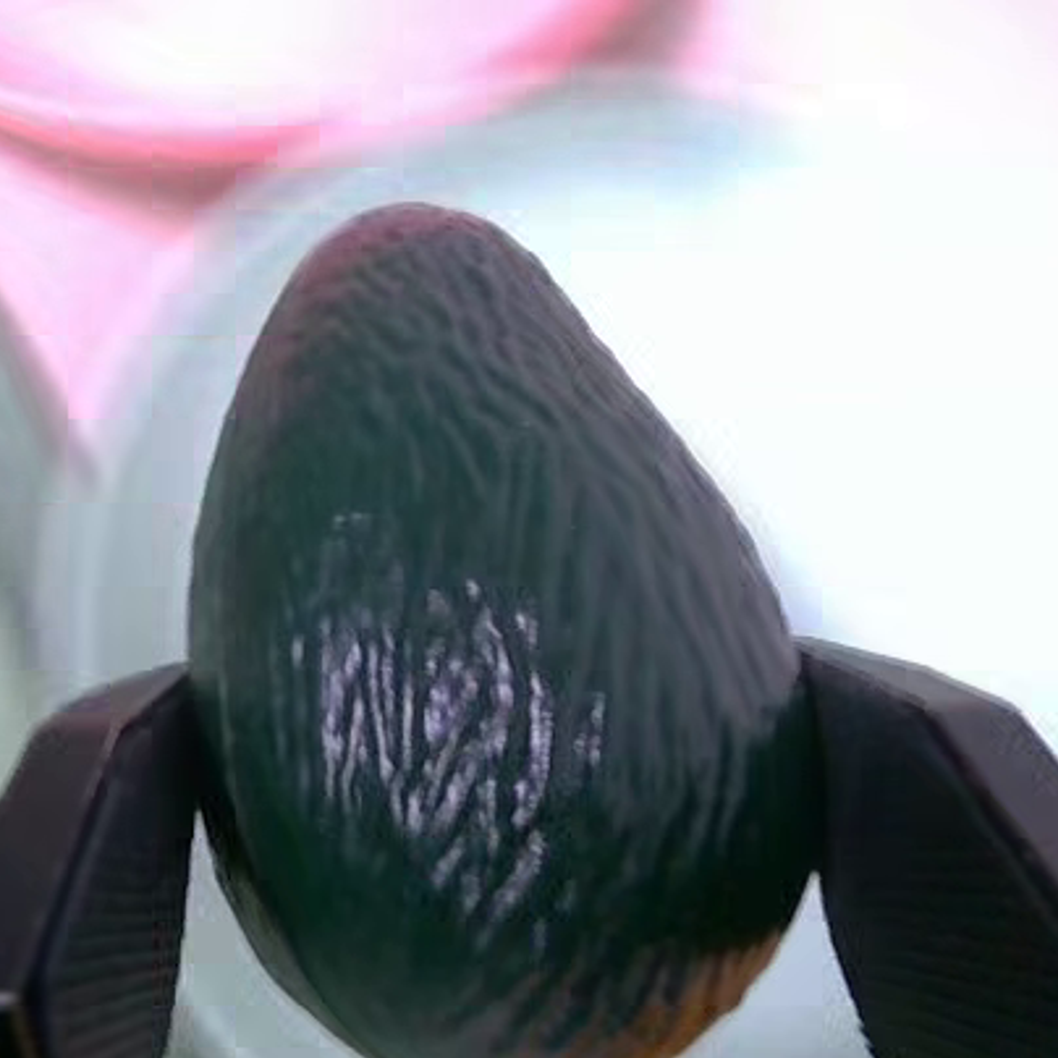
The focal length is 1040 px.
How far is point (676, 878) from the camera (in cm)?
7.6
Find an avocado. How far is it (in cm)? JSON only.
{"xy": [483, 656], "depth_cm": 7.6}
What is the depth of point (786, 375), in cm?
19.6
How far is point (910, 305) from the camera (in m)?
0.20
